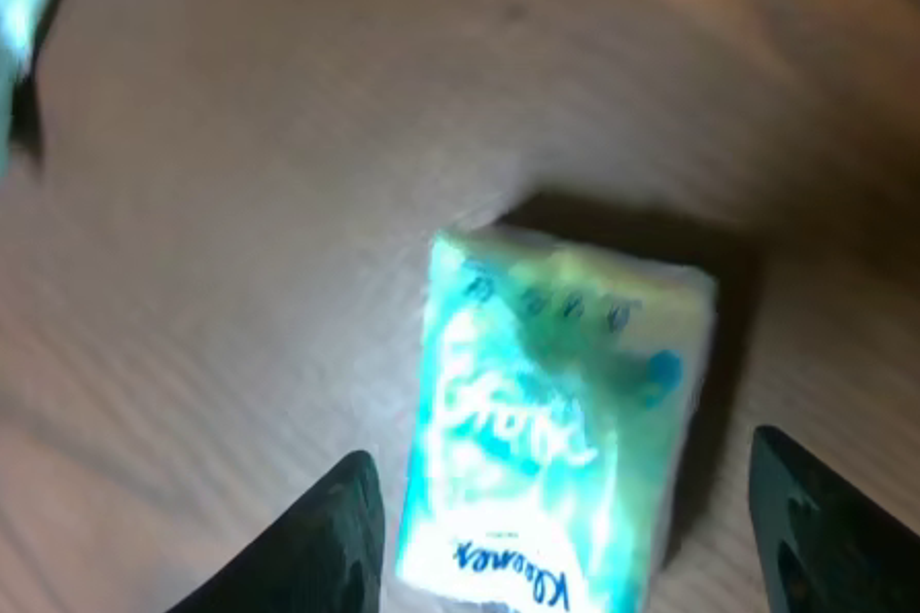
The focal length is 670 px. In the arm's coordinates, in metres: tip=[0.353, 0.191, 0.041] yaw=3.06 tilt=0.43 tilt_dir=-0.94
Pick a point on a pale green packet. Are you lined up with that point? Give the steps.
Pale green packet: pixel (567, 326)
Spot straight below the gripper: (578, 446)
Error right in the image ~ -0.002 m
Error up in the image ~ 0.020 m
Image right, in the arm's axes = (cos(yaw), sin(yaw)) = (cos(3.06), sin(3.06)) = (-0.997, 0.082)
Image up, in the arm's axes = (-sin(yaw), cos(yaw)) = (-0.082, -0.997)
Move = error right * image right + error up * image up = -0.002 * (-0.997, 0.082) + 0.020 * (-0.082, -0.997) = (0.000, -0.020) m
Target = tip + move = (0.353, 0.191) + (0.000, -0.020) = (0.353, 0.171) m
Length of the move = sqrt(0.000**2 + (-0.020)**2) = 0.02000 m
Lined up (within 0.02 m)? 0.02000 >= 0.02, so no
